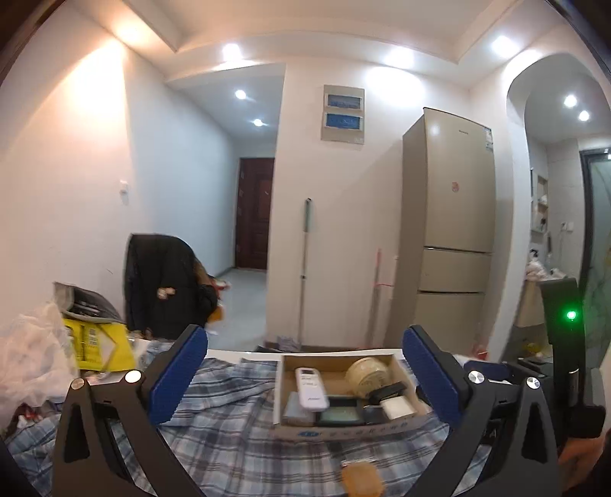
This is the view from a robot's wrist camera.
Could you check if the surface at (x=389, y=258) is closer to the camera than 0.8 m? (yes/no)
No.
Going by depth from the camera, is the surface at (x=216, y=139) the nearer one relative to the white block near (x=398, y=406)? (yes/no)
No.
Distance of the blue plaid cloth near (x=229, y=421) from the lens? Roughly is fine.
28 cm from the camera.
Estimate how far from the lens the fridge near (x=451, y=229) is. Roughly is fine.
Approximately 112 cm.
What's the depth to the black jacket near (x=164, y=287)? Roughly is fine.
That's 124 cm.
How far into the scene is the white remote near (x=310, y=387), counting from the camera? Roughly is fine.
Approximately 35 cm.
